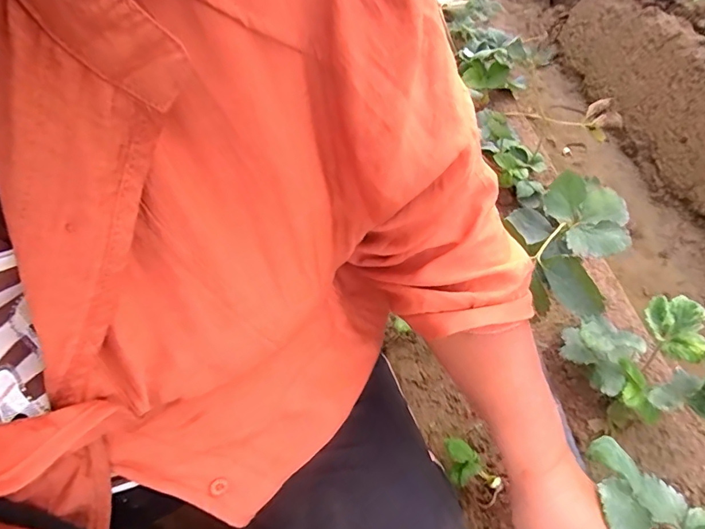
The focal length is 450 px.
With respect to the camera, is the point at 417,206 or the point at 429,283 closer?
the point at 417,206

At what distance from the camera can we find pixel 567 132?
3.860 ft

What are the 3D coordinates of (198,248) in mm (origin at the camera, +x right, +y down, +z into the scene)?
(-64, -7, 198)

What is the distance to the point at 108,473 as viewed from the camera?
0.273 m

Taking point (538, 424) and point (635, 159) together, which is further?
point (635, 159)

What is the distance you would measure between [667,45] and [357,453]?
3.873 feet

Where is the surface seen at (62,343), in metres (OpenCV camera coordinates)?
(-0.111, 0.031, 0.186)

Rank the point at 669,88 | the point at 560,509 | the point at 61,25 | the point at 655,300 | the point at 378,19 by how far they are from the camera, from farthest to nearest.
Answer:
1. the point at 669,88
2. the point at 655,300
3. the point at 560,509
4. the point at 378,19
5. the point at 61,25

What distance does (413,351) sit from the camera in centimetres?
52.4

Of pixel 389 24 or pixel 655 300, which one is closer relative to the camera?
pixel 389 24

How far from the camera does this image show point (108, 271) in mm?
180

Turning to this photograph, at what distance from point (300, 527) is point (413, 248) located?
0.702 ft

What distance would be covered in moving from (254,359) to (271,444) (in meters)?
0.110

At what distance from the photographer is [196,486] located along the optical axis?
0.308 metres

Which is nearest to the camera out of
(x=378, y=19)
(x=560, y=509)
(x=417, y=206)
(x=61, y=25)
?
(x=61, y=25)

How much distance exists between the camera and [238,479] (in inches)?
12.61

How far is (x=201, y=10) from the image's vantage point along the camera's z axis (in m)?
0.156

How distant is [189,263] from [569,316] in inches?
18.09

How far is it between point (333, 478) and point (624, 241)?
1.091ft

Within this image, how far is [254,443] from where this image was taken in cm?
32.1

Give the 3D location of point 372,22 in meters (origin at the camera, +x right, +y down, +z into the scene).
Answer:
(0.008, -0.098, 0.182)

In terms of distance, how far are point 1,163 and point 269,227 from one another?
0.096 metres

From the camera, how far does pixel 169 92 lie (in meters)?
0.154
